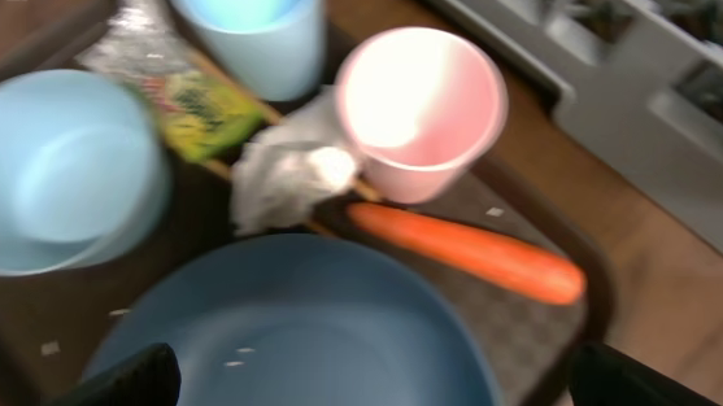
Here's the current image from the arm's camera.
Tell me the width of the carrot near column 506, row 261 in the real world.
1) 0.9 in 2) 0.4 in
1)
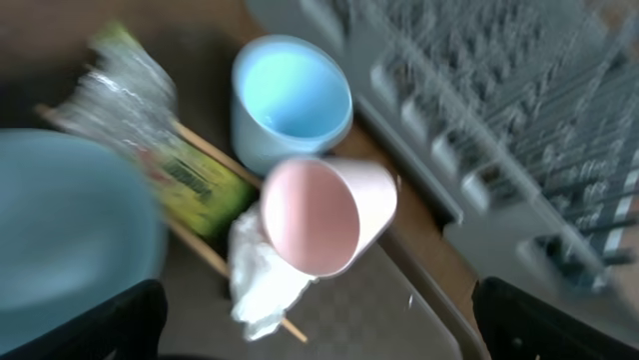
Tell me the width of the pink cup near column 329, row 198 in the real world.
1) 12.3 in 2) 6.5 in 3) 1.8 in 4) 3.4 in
4)
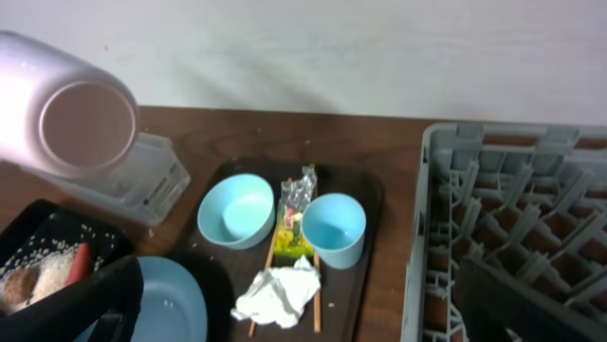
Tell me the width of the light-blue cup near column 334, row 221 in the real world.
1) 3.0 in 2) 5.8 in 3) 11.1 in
1)
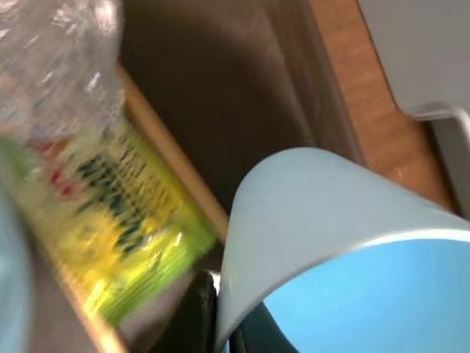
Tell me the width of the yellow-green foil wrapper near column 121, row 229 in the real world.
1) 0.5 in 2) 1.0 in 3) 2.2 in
3)
